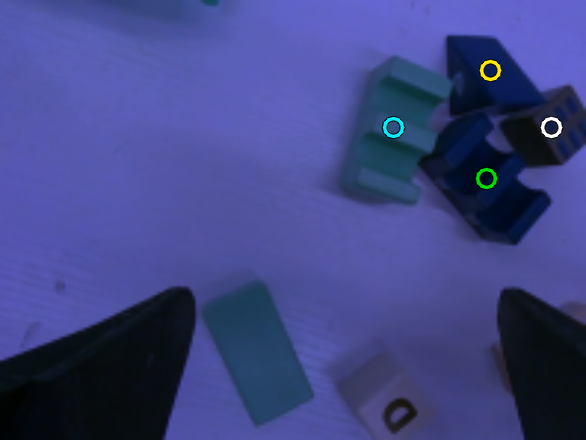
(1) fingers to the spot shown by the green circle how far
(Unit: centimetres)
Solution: 12.3
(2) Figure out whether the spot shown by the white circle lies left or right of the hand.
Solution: right
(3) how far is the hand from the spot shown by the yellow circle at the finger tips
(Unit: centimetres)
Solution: 15.3
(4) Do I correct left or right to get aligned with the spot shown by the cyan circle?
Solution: right
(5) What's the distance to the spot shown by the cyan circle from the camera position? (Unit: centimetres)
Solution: 21.9
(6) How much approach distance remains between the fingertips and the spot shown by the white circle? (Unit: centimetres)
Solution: 12.4
